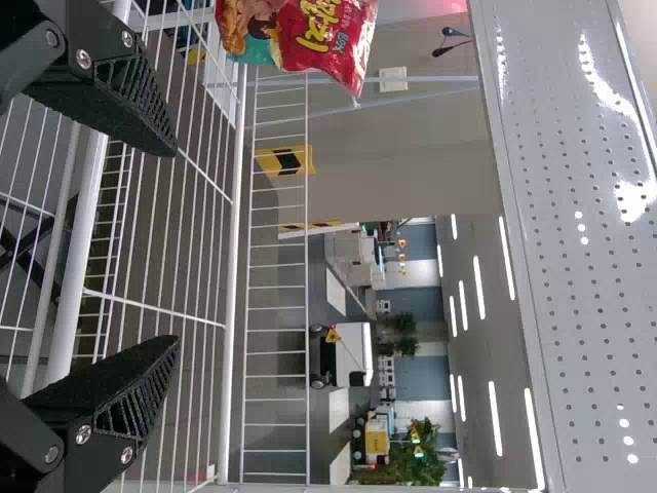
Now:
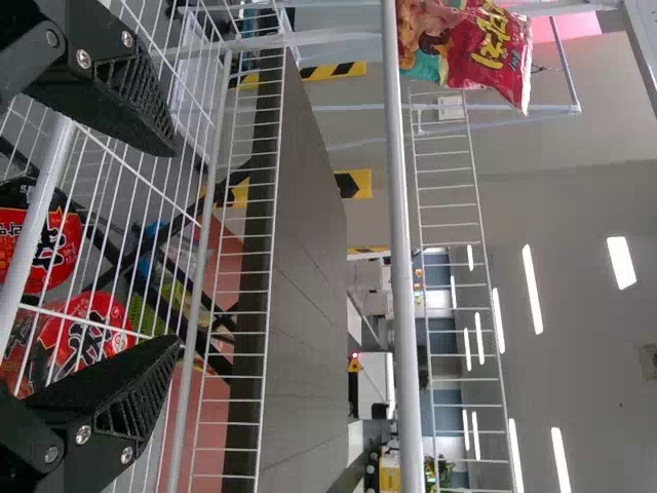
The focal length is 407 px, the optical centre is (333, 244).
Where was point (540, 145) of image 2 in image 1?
hidden
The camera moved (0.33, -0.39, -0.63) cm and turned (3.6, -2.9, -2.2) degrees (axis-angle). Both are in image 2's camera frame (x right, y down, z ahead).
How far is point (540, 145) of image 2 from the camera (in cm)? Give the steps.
In image 1: hidden, so can't triangulate
Depth by eye ≈ 160.9 cm
